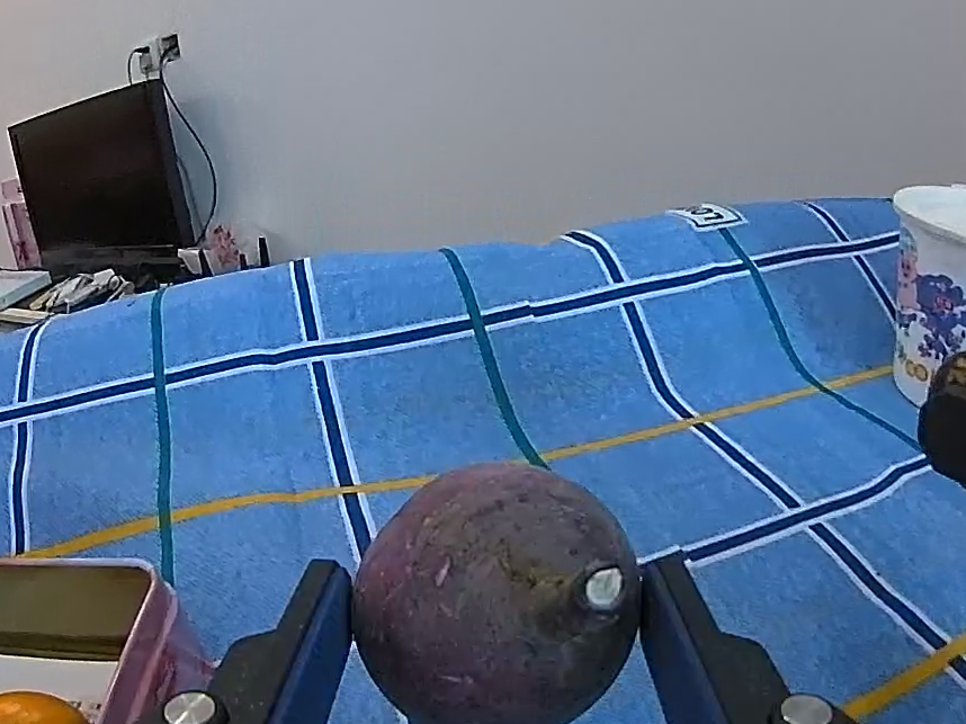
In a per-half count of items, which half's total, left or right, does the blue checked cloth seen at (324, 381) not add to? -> Right
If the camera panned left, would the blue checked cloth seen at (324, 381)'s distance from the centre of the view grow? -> No
